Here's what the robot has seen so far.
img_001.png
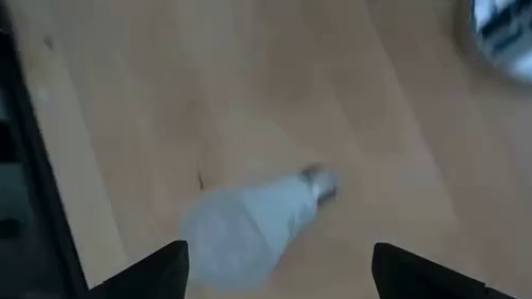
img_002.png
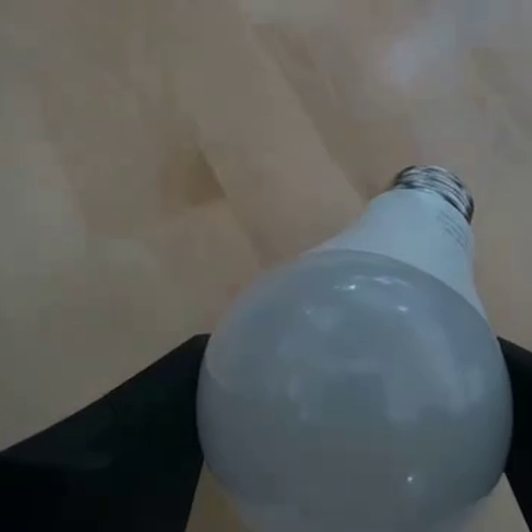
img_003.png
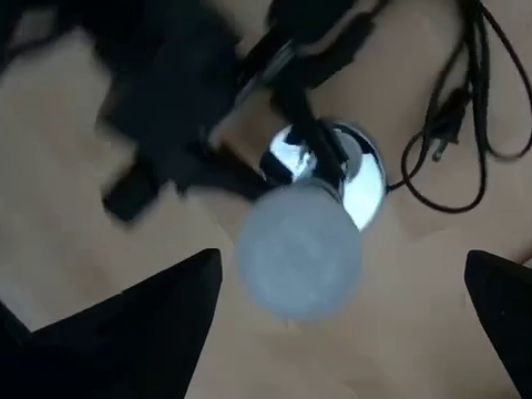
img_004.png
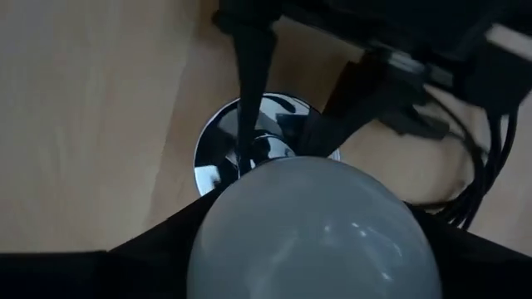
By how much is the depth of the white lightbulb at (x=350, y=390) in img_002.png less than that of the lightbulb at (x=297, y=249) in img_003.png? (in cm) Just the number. 8.2
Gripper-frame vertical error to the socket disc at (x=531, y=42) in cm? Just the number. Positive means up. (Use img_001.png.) 6.8
